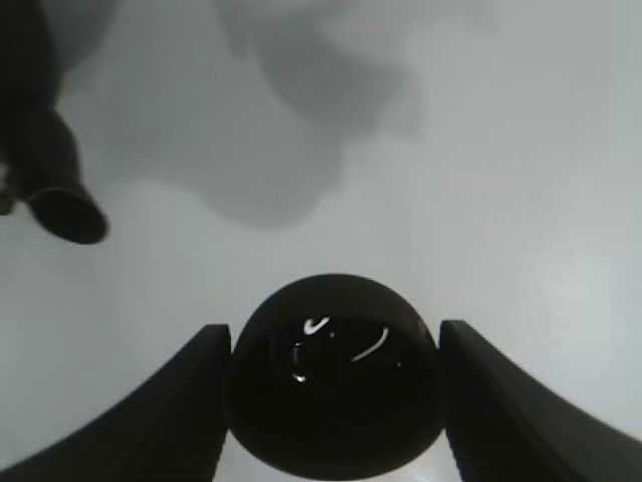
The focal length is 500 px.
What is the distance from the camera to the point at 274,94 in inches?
8.15

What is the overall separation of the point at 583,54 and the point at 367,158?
0.093 meters

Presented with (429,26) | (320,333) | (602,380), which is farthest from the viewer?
(602,380)

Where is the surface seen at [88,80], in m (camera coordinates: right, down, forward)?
(-0.095, -0.058, 0.207)

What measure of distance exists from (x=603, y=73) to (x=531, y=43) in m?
0.032

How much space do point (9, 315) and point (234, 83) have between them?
6.01 inches

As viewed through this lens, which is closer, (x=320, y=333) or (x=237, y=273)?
(x=320, y=333)

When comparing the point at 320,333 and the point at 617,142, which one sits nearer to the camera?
the point at 320,333

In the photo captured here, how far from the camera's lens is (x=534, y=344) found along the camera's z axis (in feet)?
0.772

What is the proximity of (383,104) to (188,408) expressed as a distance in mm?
156

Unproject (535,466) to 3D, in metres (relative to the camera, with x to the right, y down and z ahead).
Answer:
(0.028, 0.032, 0.067)

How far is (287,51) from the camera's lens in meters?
0.202

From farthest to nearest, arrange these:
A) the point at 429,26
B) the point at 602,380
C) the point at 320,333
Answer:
1. the point at 602,380
2. the point at 429,26
3. the point at 320,333

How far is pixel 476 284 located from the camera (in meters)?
0.228

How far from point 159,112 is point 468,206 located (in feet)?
0.450

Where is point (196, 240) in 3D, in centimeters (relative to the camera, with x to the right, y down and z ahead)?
(-5.6, 0.8, 22.6)

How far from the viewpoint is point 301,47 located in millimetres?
202

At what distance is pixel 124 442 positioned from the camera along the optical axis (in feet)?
0.234

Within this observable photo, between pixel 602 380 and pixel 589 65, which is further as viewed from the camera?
pixel 602 380

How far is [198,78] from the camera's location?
20.6 centimetres

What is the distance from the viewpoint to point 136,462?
66 mm

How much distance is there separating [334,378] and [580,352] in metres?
0.147

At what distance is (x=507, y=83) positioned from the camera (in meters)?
0.203
